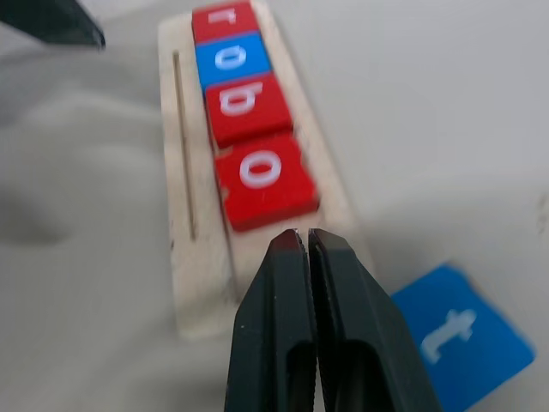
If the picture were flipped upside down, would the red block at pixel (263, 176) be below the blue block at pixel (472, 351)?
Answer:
yes
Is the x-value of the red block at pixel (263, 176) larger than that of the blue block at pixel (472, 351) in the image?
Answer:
no
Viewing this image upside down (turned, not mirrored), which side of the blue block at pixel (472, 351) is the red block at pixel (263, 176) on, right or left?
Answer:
right
